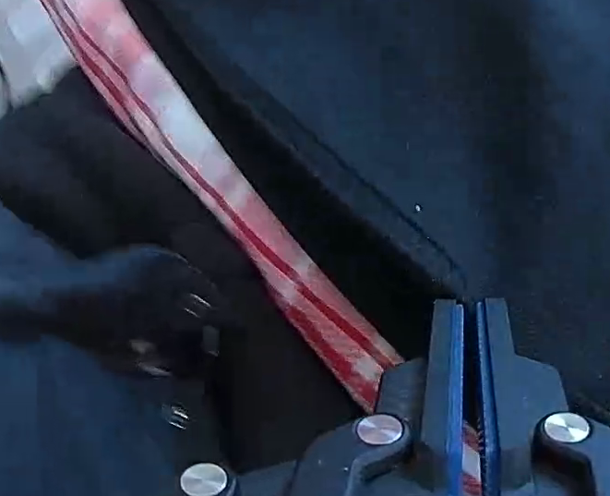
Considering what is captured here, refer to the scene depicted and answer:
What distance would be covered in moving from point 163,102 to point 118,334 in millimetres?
106

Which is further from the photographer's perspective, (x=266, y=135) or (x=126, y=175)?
(x=126, y=175)

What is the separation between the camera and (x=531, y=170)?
0.522ft

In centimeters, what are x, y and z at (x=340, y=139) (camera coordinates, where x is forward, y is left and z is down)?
(17.9, -1.1, -3.4)

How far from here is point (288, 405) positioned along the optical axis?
0.622ft

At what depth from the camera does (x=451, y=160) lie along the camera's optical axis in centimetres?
17.0

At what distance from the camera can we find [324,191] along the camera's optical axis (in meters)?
0.170

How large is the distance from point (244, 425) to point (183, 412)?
0.081 feet

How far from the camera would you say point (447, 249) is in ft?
0.502

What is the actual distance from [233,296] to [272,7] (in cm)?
11.5

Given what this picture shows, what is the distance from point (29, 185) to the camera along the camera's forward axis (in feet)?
0.840

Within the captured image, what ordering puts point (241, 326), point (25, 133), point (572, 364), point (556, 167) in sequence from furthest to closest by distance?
point (25, 133)
point (241, 326)
point (556, 167)
point (572, 364)

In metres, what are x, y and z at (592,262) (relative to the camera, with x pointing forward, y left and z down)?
(0.143, -0.079, 0.006)

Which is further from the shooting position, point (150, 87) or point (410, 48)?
point (150, 87)

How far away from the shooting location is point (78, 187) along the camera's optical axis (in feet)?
0.825

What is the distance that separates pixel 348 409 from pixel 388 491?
109 millimetres

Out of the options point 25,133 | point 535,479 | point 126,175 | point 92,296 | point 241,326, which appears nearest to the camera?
point 535,479

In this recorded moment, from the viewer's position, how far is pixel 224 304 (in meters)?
0.207

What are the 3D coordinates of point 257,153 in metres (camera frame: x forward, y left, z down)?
(0.197, 0.017, -0.032)

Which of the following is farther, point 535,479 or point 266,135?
point 266,135

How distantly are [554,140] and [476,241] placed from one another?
0.042 metres

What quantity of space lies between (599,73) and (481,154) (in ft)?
0.168

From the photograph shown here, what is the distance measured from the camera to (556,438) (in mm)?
74
